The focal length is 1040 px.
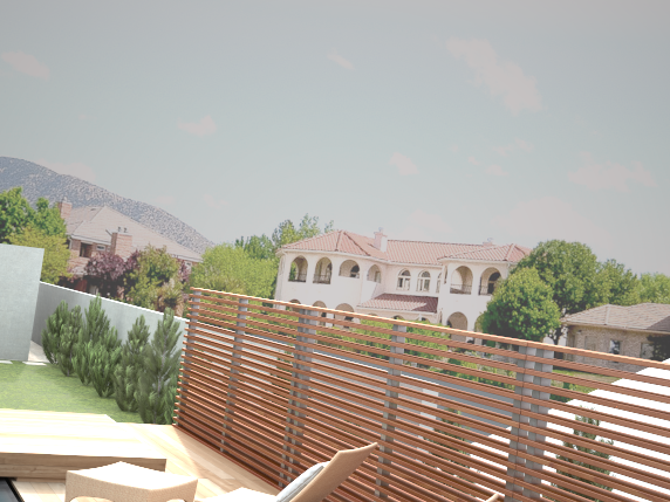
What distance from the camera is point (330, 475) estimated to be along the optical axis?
7.45 meters

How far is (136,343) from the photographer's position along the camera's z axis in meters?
18.6

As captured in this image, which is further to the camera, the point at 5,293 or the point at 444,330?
the point at 5,293

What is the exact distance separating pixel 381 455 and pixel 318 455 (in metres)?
1.25

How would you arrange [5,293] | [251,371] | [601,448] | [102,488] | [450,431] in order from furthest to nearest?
[5,293], [251,371], [102,488], [450,431], [601,448]

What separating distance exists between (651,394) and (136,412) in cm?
1420

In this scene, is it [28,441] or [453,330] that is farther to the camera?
[28,441]

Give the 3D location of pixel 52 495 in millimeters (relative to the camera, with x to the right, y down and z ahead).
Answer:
(-2302, 1984, 8612)

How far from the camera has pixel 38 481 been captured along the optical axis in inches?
356

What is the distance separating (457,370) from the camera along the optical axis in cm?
735

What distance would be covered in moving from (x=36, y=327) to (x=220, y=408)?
21.0m

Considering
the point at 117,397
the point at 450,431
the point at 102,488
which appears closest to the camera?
the point at 450,431

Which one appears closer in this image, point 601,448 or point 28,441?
point 601,448

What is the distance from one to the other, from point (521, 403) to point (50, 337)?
19.8 meters

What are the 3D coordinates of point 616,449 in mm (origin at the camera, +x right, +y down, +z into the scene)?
(1568, 1103, 5850)

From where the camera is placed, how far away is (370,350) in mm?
8574

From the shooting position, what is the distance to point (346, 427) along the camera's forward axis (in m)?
8.81

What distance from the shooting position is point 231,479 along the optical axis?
10187 millimetres

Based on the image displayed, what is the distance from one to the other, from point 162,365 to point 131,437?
6.64 metres

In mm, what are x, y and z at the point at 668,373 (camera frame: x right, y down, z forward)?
(5194, 1907, 16289)

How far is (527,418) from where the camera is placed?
22.1 feet

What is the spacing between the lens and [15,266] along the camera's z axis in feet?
84.0

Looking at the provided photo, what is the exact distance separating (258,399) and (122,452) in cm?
173
